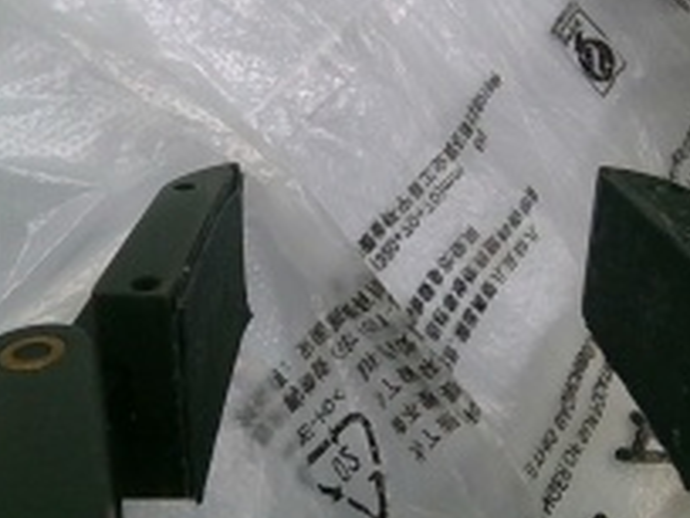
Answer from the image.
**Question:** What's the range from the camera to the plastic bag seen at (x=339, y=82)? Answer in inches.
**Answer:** 5.9in

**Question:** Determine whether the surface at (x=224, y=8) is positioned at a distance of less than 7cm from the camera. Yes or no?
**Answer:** no

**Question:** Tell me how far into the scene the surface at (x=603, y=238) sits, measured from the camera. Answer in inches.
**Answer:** 4.0in

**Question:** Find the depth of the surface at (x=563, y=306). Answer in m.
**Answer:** 0.168m

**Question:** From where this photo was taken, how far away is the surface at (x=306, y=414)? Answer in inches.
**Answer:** 5.2in

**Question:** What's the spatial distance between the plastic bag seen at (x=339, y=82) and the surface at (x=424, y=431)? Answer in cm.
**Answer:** 7.1cm

